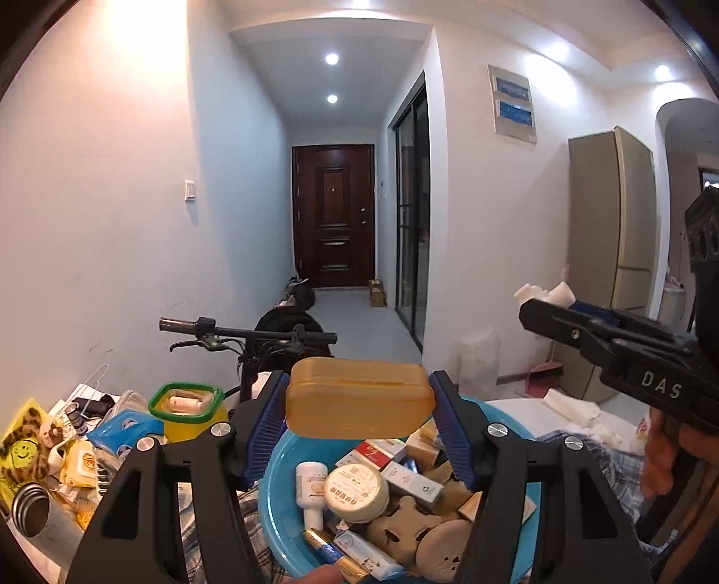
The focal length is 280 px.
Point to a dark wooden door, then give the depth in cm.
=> [334, 216], 383 cm
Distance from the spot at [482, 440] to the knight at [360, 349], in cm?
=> not in the image
